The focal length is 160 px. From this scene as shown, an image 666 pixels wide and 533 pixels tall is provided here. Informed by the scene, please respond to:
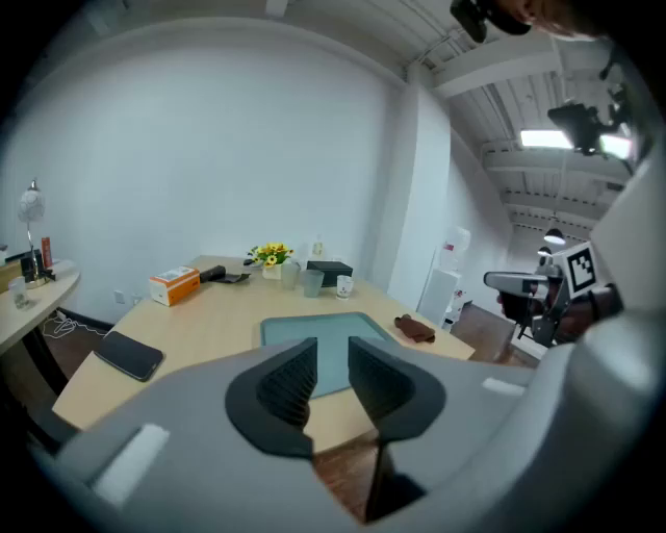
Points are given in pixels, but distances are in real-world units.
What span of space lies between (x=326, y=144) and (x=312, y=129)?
0.457 ft

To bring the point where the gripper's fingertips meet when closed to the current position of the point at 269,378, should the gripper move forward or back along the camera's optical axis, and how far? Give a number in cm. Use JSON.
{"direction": "back", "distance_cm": 4.9}

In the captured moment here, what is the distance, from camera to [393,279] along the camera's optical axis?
1251 millimetres

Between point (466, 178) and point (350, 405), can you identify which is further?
point (466, 178)

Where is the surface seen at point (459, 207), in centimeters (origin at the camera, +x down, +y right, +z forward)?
(-78.4, 175.2, 177.1)

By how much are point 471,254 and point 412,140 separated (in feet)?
7.803

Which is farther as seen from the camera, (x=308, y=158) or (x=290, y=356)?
(x=308, y=158)

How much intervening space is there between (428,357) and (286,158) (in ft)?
3.757

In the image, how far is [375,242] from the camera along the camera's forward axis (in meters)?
1.365

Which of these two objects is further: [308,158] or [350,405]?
[308,158]

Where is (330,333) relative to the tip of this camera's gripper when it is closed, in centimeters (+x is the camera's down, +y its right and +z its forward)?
(12.7, -1.6, 27.6)

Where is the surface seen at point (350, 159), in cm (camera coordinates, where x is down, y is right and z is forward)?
(-78.9, 12.7, 105.7)

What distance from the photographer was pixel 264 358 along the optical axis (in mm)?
75

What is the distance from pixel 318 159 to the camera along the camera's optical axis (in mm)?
965

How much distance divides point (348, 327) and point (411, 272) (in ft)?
3.689

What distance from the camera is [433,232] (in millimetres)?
1318

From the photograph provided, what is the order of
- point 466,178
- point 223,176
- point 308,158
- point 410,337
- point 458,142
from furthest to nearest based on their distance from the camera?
point 466,178
point 458,142
point 308,158
point 223,176
point 410,337

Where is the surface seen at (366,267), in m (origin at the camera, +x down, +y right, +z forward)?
(0.028, 0.303, 1.402)

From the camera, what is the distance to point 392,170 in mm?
1214

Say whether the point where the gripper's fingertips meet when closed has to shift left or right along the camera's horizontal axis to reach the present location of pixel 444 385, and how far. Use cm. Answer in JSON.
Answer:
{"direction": "right", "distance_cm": 3.6}

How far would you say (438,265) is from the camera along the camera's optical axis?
1639 mm

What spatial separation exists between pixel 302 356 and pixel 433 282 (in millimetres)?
1951

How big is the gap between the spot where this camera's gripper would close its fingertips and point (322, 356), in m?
0.242

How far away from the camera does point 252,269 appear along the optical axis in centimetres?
68.2

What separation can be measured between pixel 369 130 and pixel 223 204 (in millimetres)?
1238

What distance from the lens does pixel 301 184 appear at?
3.189 ft

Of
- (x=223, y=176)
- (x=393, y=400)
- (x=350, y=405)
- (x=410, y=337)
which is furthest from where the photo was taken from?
(x=223, y=176)
